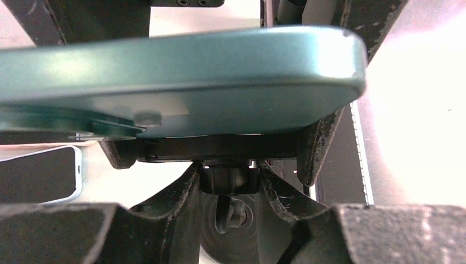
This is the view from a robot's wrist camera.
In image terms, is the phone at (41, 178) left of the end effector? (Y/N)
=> Y
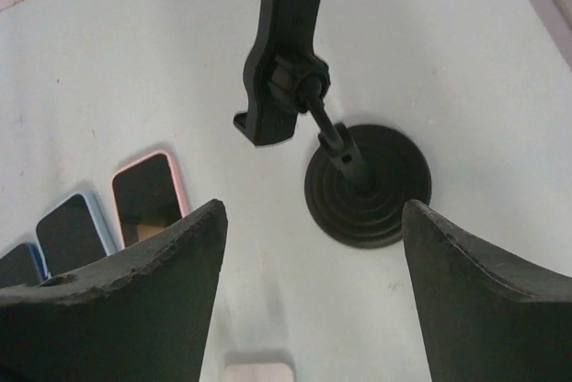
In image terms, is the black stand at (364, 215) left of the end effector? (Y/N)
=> N
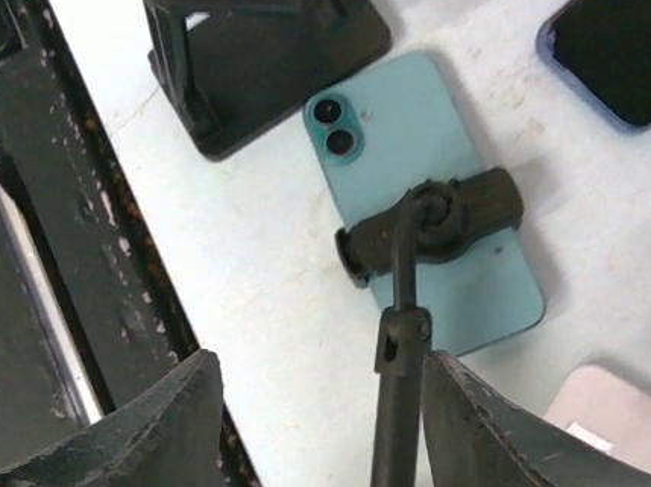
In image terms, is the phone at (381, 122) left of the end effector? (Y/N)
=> N
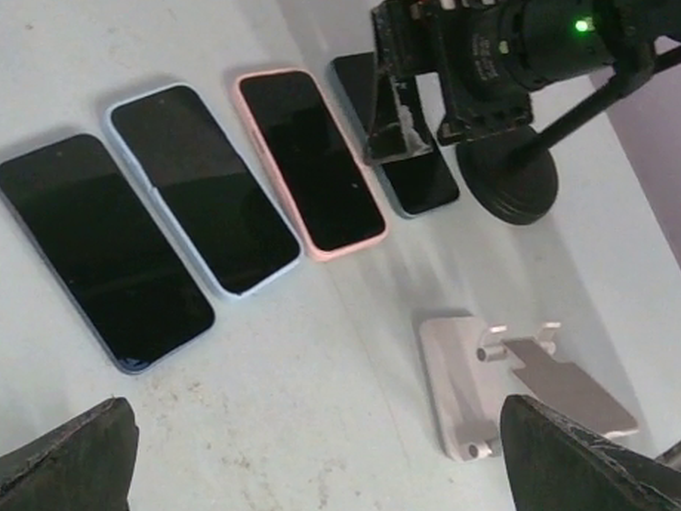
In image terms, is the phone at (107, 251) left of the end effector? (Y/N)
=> Y
